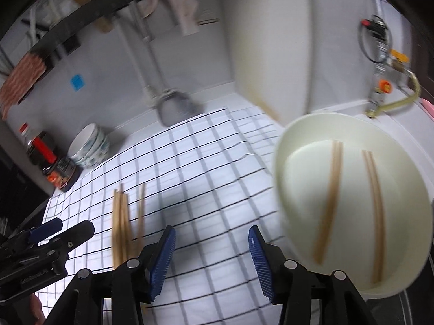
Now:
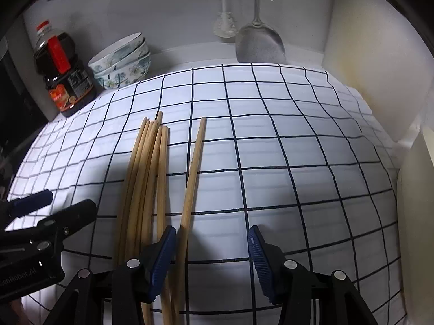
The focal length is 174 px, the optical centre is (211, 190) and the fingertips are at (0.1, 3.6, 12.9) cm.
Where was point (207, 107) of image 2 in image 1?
[146, 173]
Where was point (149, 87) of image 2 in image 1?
[112, 165]
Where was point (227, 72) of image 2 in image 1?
[155, 141]
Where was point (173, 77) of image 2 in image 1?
[124, 155]
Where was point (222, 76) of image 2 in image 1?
[152, 145]
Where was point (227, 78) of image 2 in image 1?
[155, 146]
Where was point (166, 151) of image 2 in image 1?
[127, 208]
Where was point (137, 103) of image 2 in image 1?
[107, 178]
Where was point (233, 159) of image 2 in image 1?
[159, 205]
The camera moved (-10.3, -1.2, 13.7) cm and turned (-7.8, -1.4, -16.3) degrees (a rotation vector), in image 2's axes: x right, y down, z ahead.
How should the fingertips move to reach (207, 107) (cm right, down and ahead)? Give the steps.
Same point in image 1: (146, 173)
Lens distortion: too large to triangulate
Depth ≈ 20.4 cm
Right of the camera ≈ -0.5 cm
Down from the camera ≈ -10.6 cm
From the fingertips = (right, down, depth) - fingertips = (-0.5, -10.6, 20.4) - (0.1, 3.6, 12.9) = (-0.6, -14.2, 7.5) cm
Would the fingertips close on that exact spot? no
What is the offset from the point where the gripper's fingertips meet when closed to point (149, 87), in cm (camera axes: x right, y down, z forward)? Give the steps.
Same point in image 1: (112, 165)
Lens distortion: too large to triangulate
Depth ≈ 22.7 cm
Right of the camera ≈ -9.8 cm
Down from the camera ≈ -16.3 cm
From the fingertips = (right, down, depth) - fingertips = (-9.8, -16.3, 22.7) - (0.1, 3.6, 12.9) = (-9.9, -19.9, 9.8) cm
Would the fingertips close on that exact spot? no
